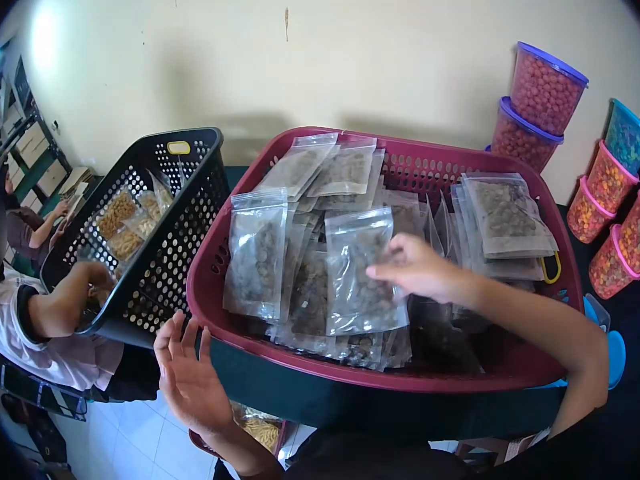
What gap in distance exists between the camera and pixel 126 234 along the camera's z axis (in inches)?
21.33

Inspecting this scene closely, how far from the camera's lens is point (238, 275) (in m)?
0.31

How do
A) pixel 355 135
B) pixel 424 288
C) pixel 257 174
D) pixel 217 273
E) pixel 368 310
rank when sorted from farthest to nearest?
1. pixel 355 135
2. pixel 257 174
3. pixel 217 273
4. pixel 368 310
5. pixel 424 288

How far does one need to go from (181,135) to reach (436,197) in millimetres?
681

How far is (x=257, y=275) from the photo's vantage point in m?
0.30

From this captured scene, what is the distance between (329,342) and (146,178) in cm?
76.5

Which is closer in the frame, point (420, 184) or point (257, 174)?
point (257, 174)

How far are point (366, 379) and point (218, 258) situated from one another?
0.834 ft

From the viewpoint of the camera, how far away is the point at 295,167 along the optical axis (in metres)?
0.39

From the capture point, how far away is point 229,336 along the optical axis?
0.804 ft

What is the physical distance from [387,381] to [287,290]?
178 millimetres

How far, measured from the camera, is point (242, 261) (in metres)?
0.32

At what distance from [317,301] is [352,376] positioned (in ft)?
0.42

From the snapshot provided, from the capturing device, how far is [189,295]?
0.27 m

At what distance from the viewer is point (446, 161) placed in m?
0.43

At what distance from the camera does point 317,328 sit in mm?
313

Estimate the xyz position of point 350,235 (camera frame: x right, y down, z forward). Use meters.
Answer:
(0.041, -0.006, 0.334)

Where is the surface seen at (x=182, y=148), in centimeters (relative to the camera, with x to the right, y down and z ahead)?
(-38.9, -25.5, 57.9)

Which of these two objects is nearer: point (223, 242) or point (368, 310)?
point (368, 310)

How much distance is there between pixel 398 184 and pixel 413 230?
12.9cm

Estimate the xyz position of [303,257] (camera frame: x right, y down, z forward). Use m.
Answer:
(-0.025, 0.026, 0.372)

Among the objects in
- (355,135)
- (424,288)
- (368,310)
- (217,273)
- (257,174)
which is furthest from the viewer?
(355,135)
